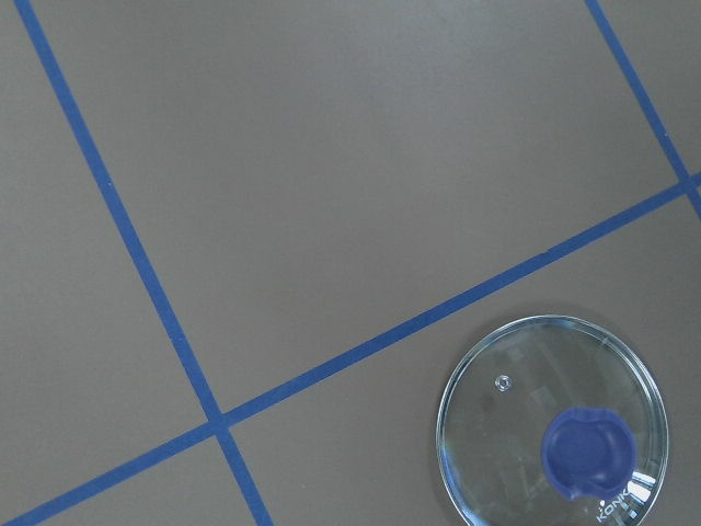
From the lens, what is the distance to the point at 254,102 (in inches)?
14.89

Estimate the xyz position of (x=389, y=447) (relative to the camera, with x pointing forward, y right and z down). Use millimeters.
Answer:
(364, 28, 131)

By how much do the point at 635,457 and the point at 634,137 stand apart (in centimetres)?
24.7

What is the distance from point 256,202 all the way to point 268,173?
0.02 meters

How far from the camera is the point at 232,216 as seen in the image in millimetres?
369

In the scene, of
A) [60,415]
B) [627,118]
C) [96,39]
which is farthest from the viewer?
[627,118]

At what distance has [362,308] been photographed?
1.219 feet

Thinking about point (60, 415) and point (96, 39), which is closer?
point (60, 415)

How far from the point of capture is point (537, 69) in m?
0.40

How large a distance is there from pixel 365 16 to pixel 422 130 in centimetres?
9.9

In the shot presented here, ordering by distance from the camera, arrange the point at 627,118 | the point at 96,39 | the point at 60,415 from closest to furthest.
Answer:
the point at 60,415
the point at 96,39
the point at 627,118

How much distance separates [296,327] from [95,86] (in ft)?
0.75

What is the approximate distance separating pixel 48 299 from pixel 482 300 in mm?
309

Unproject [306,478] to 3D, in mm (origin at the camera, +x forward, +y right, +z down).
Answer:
(357, -31, 149)

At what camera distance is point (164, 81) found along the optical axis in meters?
0.37

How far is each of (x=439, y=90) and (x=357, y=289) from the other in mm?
167

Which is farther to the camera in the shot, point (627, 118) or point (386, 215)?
point (627, 118)

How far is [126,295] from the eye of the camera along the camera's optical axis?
1.171 feet

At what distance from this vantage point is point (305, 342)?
1.199 ft

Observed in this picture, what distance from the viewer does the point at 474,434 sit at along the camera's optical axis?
0.37 m

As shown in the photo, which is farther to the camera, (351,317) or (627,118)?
(627,118)

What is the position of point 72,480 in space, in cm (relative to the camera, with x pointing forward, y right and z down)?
(34.2, -18.8, 14.6)

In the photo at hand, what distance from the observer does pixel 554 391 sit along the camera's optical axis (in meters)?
0.38
